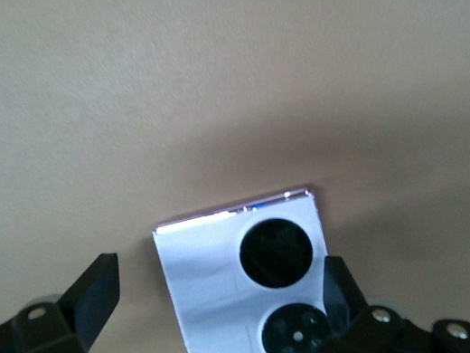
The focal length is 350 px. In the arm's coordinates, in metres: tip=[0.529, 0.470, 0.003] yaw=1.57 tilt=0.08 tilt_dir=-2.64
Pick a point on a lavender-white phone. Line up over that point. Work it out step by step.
Lavender-white phone: at (242, 268)
Going straight down, the gripper lands at: (224, 264)
Error right in the image ≈ 0.008 m
Error up in the image ≈ 0.000 m
Image right, in the arm's axes = (cos(yaw), sin(yaw)) = (cos(1.57), sin(1.57)) = (0.001, 1.000)
Image up, in the arm's axes = (-sin(yaw), cos(yaw)) = (-1.000, 0.001)
Move = error right × image right + error up × image up = 0.008 × (0.001, 1.000) + 0.000 × (-1.000, 0.001) = (0.000, 0.008) m
New position = tip + move = (0.529, 0.470) + (0.000, 0.008) = (0.529, 0.478) m
Distance to move = √(0.000² + 0.008²) = 0.008 m
Lined up to begin with (within 0.02 m)? 0.008 < 0.02, so yes
